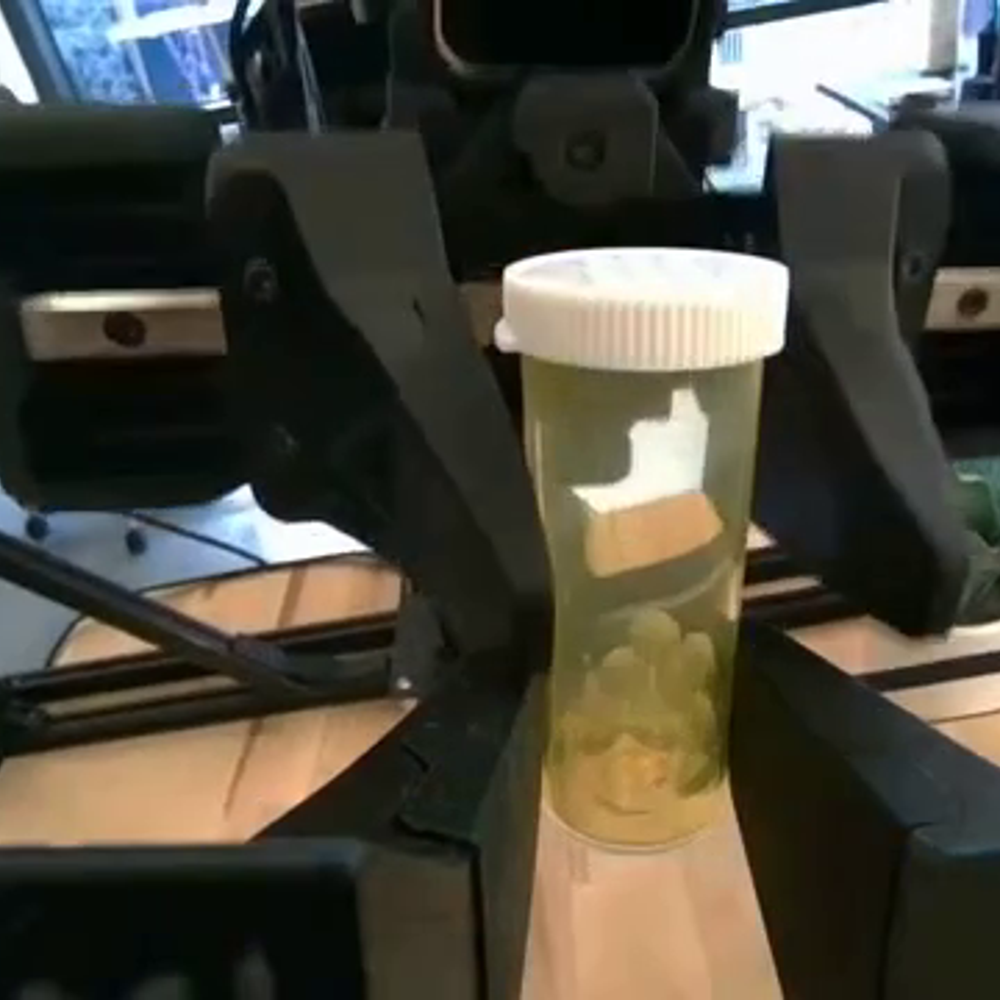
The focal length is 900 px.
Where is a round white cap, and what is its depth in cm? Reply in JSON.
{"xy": [640, 306], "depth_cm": 7.7}
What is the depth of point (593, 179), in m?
0.133
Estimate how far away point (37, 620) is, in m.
0.746
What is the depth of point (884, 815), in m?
0.062
